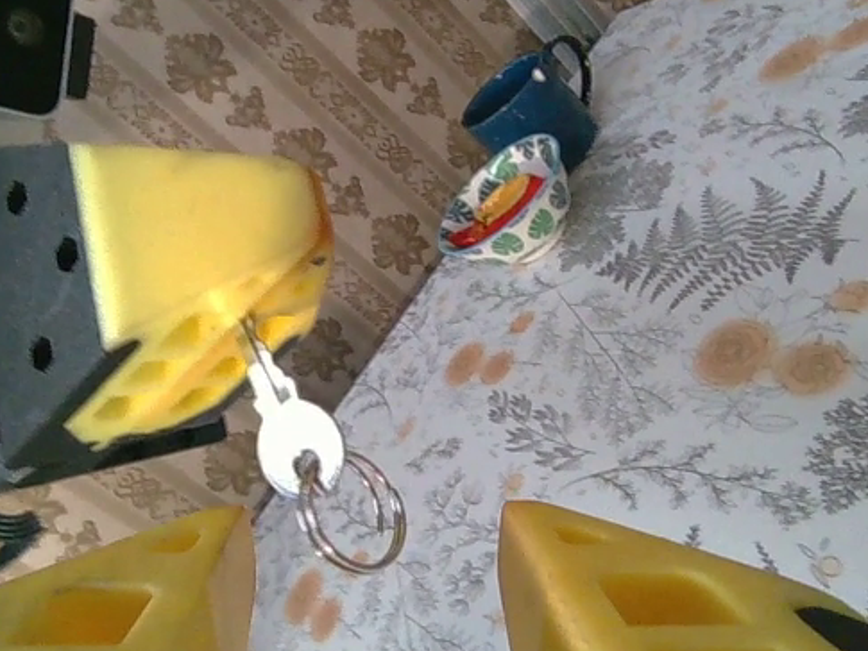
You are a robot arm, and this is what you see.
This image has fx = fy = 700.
Prompt: Is the small greyish metal key at pixel (290,442) at a distance of less than 0.07 metres from the tips of the gripper fingers?
Response: Yes.

